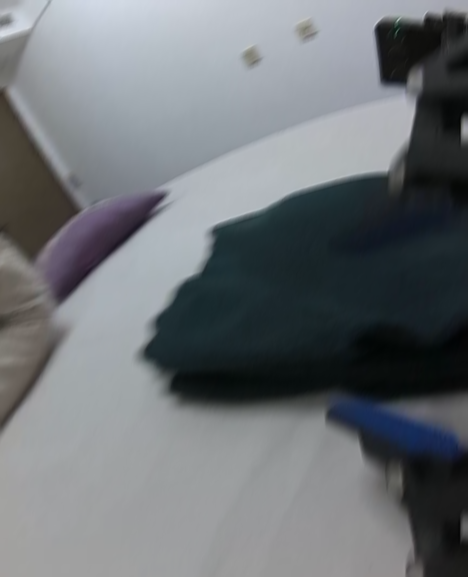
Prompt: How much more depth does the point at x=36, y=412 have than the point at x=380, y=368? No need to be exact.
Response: 19 centimetres

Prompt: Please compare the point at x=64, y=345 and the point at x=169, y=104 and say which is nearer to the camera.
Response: The point at x=64, y=345

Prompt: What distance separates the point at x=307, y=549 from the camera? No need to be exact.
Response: 11 centimetres

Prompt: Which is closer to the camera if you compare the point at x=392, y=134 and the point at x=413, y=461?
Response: The point at x=413, y=461

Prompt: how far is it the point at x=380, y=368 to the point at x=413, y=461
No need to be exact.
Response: 10 centimetres

